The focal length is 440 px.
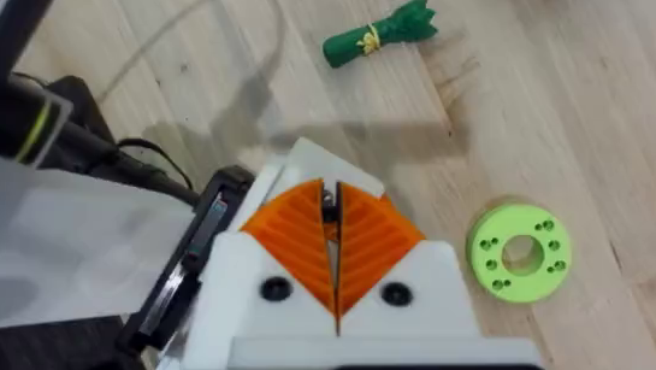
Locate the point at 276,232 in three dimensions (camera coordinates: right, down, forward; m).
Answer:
(-0.018, 0.016, 0.151)

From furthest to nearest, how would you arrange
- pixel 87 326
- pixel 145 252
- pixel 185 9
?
pixel 87 326, pixel 185 9, pixel 145 252

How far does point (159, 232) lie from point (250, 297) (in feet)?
0.306

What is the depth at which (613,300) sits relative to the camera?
41.4cm

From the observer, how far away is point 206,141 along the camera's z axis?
404mm

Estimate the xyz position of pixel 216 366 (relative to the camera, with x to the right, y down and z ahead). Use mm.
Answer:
(-26, 42, 102)

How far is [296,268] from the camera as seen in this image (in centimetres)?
13.3

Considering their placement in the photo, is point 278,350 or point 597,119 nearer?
point 278,350

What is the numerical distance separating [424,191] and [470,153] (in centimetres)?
5.4

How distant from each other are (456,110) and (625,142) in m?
0.157

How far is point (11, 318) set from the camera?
15.3 centimetres

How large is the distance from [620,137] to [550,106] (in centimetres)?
7.0

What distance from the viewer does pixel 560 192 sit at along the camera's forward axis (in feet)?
1.326

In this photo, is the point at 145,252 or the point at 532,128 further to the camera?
the point at 532,128

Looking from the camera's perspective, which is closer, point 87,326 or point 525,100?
point 525,100

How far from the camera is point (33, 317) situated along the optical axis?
16.1 centimetres

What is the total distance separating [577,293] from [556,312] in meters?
0.026

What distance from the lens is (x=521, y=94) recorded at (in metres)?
0.395

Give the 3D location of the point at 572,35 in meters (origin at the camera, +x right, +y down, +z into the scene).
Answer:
(0.219, -0.134, 0.390)

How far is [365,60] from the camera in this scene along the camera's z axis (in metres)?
0.394

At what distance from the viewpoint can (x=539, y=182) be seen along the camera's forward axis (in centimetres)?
40.4

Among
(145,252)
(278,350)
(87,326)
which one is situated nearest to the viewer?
(278,350)

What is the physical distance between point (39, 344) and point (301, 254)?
1486 mm
